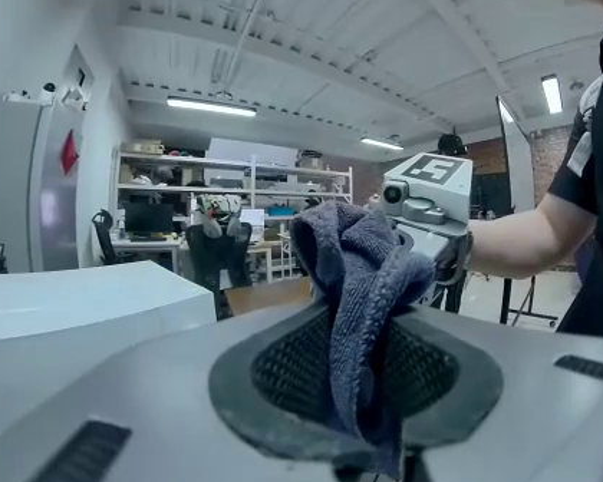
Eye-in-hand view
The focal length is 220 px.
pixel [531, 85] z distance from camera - 137.1 cm.
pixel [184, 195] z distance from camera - 341.0 cm.
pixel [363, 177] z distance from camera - 509.8 cm.
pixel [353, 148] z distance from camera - 453.7 cm.
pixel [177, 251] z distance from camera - 256.0 cm.
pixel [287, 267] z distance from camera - 359.2 cm.
